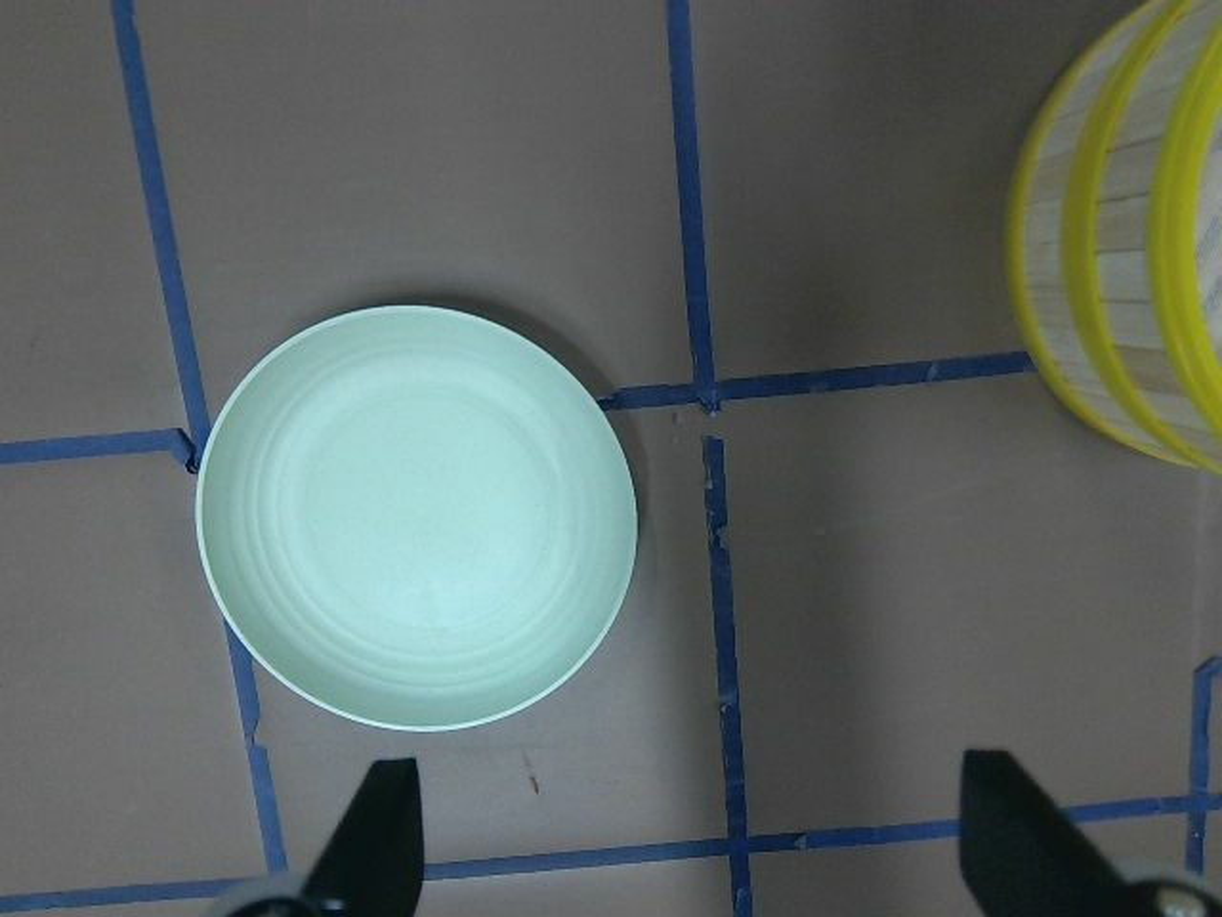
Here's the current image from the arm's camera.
Is the green dish at x=417, y=518 too wide to fit in a gripper that opens to 40 centimeters? Reply YES or NO.
Answer:
NO.
To get to the green dish at x=417, y=518 in this view, which way must the steamer slide, left or right?
Answer:
Left.
Ignoring horizontal offset, is the steamer down or up from the green dish at x=417, y=518 in the frame?
Answer:
Up.
